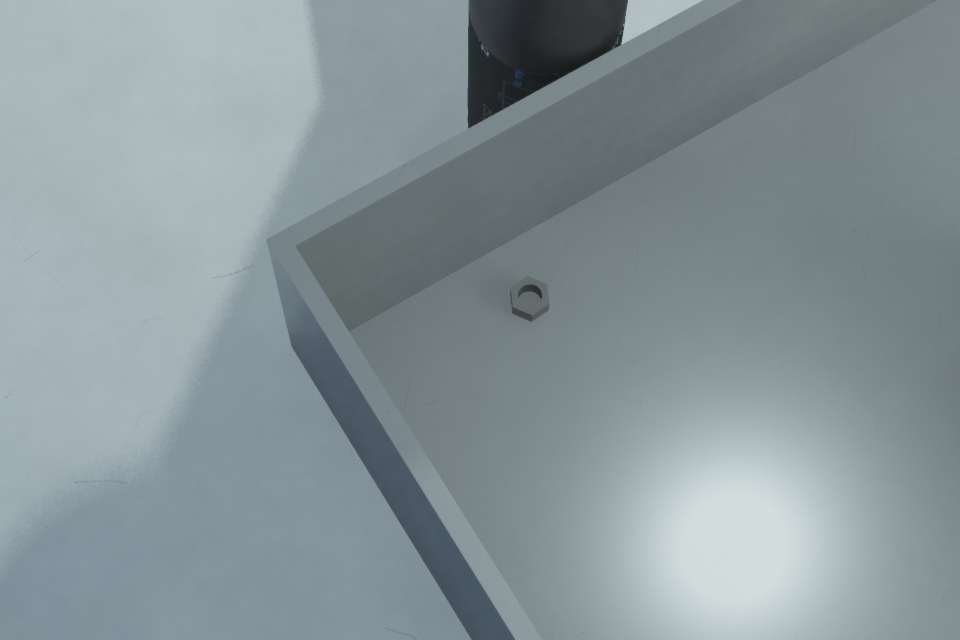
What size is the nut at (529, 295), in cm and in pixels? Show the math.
Actual size ≈ 1.9 cm
Edge pixels: (529, 277), (529, 320)
Apparent size = 320 − 277 = 43 px
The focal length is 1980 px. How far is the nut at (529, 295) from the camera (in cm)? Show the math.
Distance = focal length × actual size ÷ apparent size = 1980 × 1.9 ÷ 43 = 87.5 cm
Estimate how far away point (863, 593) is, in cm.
82.5
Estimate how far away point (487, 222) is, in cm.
84.4
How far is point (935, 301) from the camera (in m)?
0.871
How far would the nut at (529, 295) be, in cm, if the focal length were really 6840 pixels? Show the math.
Distance = focal length × actual size ÷ apparent size = 6840 × 1.9 ÷ 43 = 302.2 cm
